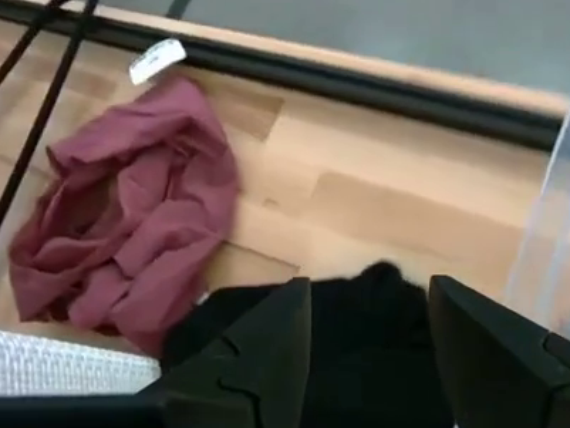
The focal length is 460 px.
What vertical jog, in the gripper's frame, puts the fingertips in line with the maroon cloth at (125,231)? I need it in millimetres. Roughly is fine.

67 mm down

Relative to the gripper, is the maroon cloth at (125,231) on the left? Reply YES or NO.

YES

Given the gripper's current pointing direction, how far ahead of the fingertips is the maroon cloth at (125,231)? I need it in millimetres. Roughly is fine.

~217 mm

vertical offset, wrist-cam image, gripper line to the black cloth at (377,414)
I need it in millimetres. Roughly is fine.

154 mm down

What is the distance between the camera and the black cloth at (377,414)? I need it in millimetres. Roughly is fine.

~284 mm

